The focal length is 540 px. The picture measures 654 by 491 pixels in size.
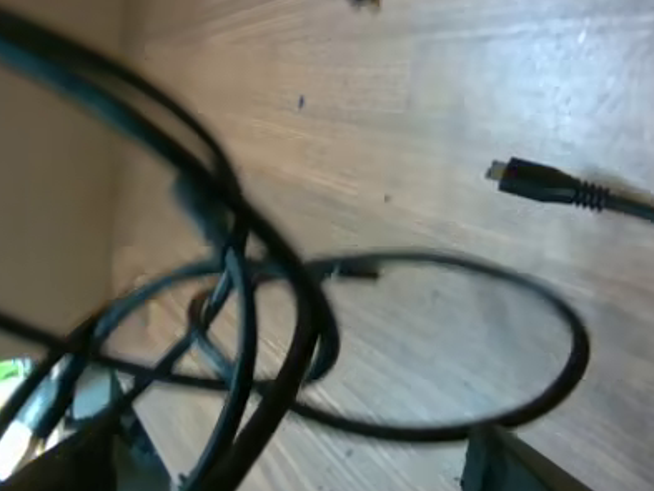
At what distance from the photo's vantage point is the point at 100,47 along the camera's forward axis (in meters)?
0.756

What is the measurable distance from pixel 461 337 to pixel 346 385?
108 mm

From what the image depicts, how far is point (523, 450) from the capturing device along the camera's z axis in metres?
0.082

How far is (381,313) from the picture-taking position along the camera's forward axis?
1.088ft

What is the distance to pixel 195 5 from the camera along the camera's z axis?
0.556m

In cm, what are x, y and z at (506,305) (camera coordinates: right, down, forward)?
(8.5, 2.8, 25.9)

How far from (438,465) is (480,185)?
0.499 ft

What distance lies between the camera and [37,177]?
758mm

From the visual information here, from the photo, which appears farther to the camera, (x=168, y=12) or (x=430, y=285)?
(x=168, y=12)

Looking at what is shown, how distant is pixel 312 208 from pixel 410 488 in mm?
193

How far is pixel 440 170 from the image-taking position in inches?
11.45

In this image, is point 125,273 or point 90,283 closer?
point 125,273

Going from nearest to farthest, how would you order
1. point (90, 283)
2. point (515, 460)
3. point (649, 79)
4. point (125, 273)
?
point (515, 460), point (649, 79), point (125, 273), point (90, 283)

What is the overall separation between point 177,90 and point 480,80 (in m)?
0.428

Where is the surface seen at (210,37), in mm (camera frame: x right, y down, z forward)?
(-115, -206, 529)

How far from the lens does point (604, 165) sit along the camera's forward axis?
0.221 metres

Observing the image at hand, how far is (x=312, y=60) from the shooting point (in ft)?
1.268

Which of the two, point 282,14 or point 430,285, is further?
point 282,14

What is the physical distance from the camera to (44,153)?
29.73 inches

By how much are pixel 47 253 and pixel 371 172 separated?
2.129ft

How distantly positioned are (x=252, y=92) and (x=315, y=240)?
0.157 meters

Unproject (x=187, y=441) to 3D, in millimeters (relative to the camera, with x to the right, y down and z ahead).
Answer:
(-160, 225, 607)

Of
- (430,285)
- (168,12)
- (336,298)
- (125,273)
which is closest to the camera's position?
(430,285)
